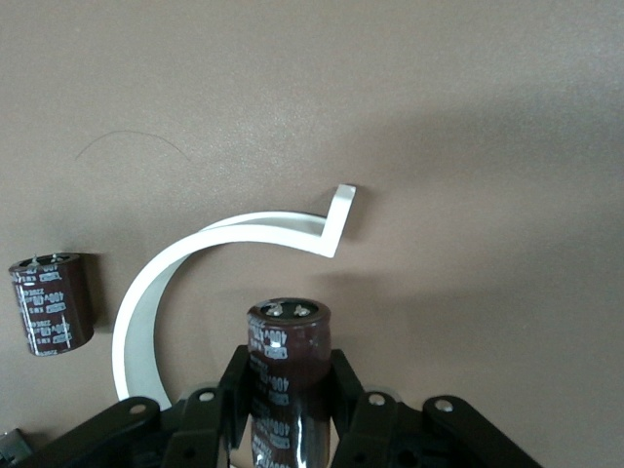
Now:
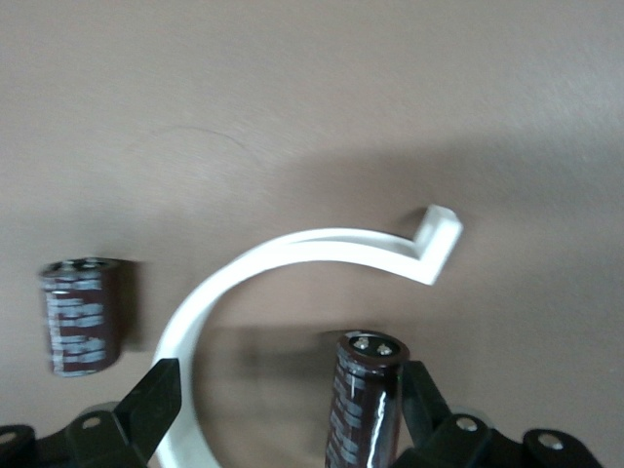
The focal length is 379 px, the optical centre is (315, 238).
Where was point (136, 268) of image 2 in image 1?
[98, 260]
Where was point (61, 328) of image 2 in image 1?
[32, 314]
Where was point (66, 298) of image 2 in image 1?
[33, 289]
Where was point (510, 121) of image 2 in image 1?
[404, 102]
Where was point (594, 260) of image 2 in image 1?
[493, 225]
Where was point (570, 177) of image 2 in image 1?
[464, 150]
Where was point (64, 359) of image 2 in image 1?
[37, 341]
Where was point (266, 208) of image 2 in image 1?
[199, 198]
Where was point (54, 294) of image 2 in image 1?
[23, 286]
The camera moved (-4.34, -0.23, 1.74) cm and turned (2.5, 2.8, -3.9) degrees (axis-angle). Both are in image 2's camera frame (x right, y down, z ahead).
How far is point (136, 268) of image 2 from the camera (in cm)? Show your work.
Match in image 1: (98, 260)
Lens distortion: small
With the camera's turn undone = (98, 260) rotated by (-2.5, -2.8, 3.9) degrees = (70, 262)
Shift in x = 70 - 136 = -66 px
Pixels from centre = 70 - 315 = -245 px
Depth = (focal length · move right - pixels from centre · move ahead) / shift = (379 · (-4.34) - (-245) · 1.74) / (-66) = (-1644.86 - (-426.3)) / (-66) = -1218.56 / (-66) = 18.5 cm
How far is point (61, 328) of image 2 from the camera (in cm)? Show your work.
Match in image 1: (32, 314)
Lens distortion: small
With the camera's turn undone = (32, 314) rotated by (-2.5, -2.8, 3.9) degrees = (-6, 314)
Shift in x = -6 - 61 = -67 px
Pixels from centre = -6 - 315 = -321 px
Depth = (focal length · move right - pixels from centre · move ahead) / shift = (379 · (-4.34) - (-321) · 1.74) / (-67) = (-1644.86 - (-558.54)) / (-67) = -1086.32 / (-67) = 16.2 cm
